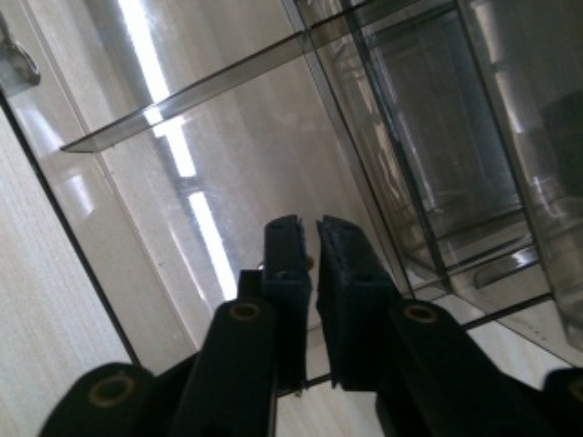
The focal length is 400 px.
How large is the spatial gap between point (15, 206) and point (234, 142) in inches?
3.19

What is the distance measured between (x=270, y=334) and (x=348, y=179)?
92 millimetres

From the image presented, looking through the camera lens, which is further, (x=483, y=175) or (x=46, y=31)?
(x=483, y=175)

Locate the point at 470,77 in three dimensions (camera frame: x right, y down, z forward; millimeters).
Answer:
(64, -51, 145)

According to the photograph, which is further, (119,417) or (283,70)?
(283,70)

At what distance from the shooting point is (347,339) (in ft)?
0.245

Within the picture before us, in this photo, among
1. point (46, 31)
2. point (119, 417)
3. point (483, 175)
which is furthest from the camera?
point (483, 175)

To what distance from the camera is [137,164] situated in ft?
0.451

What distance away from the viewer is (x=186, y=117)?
0.451ft

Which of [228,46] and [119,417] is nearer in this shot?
[119,417]

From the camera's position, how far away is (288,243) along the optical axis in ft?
0.290

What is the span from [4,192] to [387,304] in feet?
0.446

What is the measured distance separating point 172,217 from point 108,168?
2.8 centimetres

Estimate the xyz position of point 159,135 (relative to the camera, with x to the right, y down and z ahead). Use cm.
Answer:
(-4.7, -2.9, 13.7)

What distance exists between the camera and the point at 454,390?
52 millimetres

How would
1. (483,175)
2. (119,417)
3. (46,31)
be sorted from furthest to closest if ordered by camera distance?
(483,175)
(46,31)
(119,417)

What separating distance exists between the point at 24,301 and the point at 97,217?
0.042 m

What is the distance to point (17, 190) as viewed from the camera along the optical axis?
0.134 metres

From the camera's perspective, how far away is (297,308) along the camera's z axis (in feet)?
0.246

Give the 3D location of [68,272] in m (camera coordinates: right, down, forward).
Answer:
(-0.081, 0.020, 0.139)

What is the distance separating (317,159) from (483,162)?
62 millimetres

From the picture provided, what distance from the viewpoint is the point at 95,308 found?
0.142 metres

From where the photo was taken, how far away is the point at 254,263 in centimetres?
14.7
